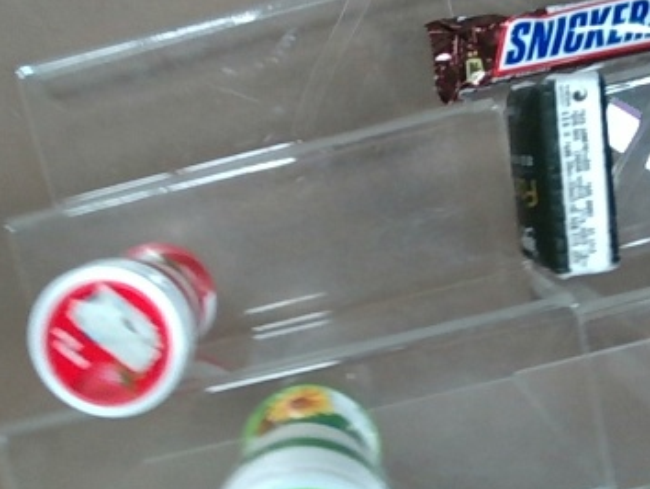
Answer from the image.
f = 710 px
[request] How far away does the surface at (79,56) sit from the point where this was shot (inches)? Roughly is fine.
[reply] 16 inches
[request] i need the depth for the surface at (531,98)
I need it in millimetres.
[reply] 273 millimetres
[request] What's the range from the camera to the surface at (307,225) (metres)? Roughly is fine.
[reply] 0.41 metres
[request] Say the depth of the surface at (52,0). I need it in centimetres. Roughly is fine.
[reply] 40 centimetres
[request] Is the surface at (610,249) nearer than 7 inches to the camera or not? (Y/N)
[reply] N
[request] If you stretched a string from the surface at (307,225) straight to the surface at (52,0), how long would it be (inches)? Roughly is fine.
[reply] 8 inches
